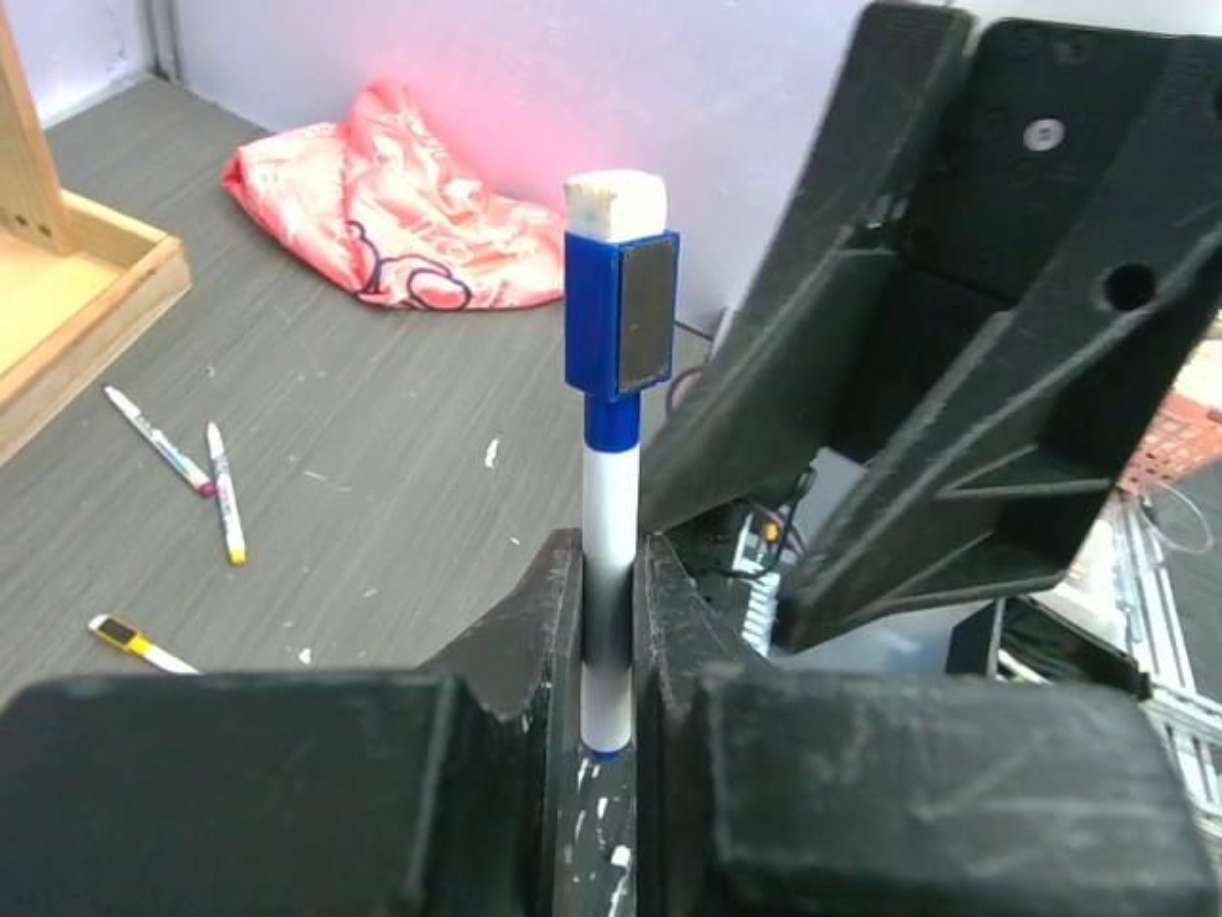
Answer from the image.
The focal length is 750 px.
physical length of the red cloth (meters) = 0.298
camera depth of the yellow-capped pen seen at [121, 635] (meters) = 0.483
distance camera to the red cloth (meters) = 0.743
